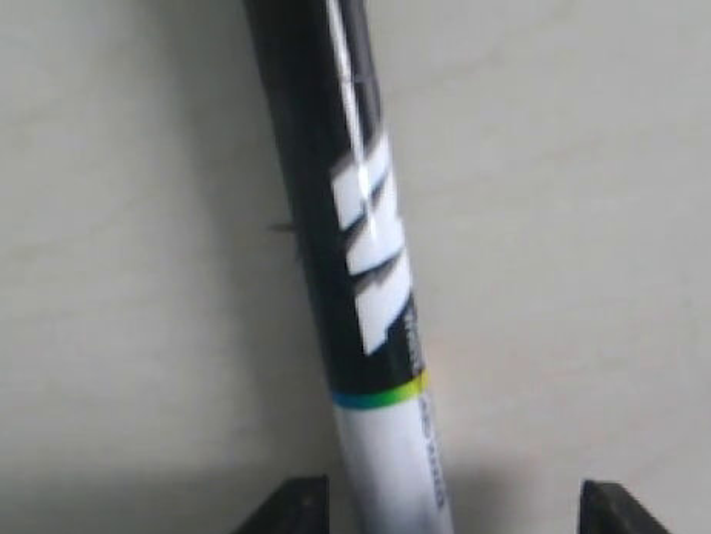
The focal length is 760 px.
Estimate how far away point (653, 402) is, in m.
0.13
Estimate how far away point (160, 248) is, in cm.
11.4
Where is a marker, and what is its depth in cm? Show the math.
Pixel: (402, 508)
Endpoints: (326, 375), (422, 354)
Apparent size = √((422 − 326)² + (375 − 354)²) = 98 px
Physical size ≈ 1.4 cm
Distance = focal length × physical size ÷ apparent size = 760 × 1.4 ÷ 98 = 10.9 cm
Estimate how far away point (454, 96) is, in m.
0.11
